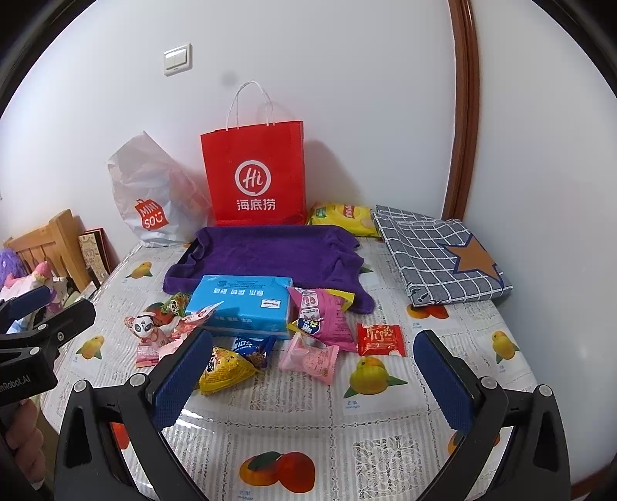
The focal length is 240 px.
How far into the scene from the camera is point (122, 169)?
0.367 meters

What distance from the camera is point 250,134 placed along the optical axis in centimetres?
43.2

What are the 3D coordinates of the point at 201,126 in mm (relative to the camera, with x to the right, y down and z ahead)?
(-302, -364, 511)

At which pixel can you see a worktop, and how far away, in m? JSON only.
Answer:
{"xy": [292, 416], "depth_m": 0.236}

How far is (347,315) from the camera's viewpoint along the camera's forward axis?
1.237 ft

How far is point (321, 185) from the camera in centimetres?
62.6

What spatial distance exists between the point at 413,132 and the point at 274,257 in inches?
19.57

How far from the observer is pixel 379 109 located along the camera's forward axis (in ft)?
1.659

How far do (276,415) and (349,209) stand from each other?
50.1 cm

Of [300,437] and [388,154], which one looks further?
[388,154]

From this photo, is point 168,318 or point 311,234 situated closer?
point 168,318

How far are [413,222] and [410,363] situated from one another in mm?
416

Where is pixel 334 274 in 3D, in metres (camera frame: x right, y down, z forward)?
(0.037, 0.022, 0.405)

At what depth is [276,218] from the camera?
1.789 ft

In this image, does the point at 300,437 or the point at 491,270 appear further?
the point at 491,270

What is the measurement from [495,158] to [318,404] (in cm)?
65.0

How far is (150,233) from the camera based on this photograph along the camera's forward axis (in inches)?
20.61

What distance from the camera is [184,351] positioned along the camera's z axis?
0.265 ft
